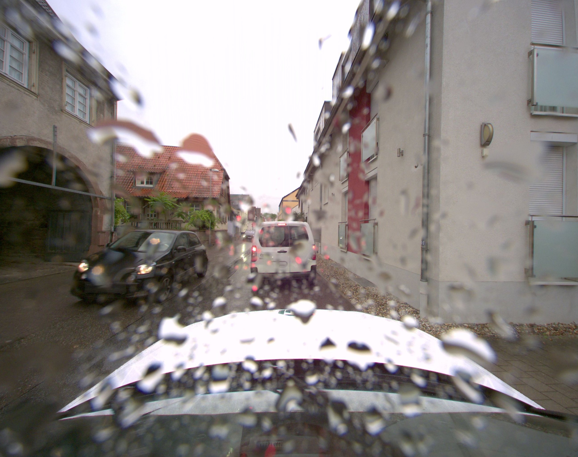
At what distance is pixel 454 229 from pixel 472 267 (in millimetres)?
701

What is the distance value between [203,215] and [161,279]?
12.9 m

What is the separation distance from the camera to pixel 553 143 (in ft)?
12.6

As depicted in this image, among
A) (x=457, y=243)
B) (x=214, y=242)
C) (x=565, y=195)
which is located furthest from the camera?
(x=214, y=242)

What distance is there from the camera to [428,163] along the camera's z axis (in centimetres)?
392

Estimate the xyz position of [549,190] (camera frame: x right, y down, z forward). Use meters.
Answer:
(4.74, -0.68, 4.00)

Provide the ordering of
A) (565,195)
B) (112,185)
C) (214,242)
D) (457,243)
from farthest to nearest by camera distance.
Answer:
(214,242), (112,185), (565,195), (457,243)

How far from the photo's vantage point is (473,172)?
3.74m

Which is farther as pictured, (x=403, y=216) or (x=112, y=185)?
(x=112, y=185)

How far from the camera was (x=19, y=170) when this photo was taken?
803cm

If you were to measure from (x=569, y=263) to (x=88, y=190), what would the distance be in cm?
1384

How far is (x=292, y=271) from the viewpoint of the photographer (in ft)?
18.4

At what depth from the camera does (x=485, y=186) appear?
3764mm

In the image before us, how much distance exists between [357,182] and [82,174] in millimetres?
9654

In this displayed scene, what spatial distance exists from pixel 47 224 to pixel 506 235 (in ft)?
45.4

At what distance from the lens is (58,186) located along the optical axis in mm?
8132

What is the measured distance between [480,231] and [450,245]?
592 millimetres

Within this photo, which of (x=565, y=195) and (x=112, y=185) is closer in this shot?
(x=565, y=195)

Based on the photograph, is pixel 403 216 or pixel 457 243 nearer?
pixel 457 243

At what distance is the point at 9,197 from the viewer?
806cm

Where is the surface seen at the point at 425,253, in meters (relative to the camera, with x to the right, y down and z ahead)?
(2.35, 0.46, 3.85)

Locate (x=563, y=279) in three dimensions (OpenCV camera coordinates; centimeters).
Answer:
(478, 92, 382)

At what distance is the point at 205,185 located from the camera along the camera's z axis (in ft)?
65.5
